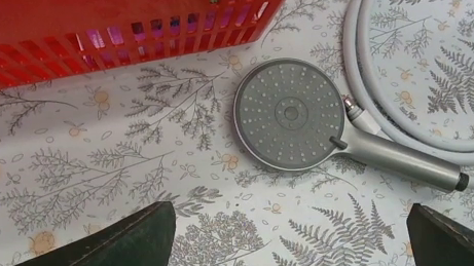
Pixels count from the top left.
How wide is the slim handle at (368, 149) where the fingers would close on it (centimeters)?
3 centimetres.

How much length does the slim handle at (368, 149) have (centimeters)?
14 centimetres.

